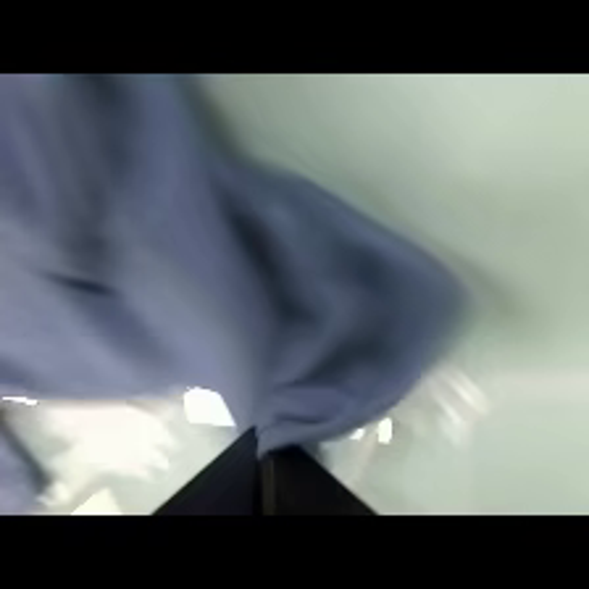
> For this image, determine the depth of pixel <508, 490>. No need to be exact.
8 inches
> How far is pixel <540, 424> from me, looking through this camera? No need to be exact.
7 inches
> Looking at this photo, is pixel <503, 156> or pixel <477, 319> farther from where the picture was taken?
pixel <477, 319>
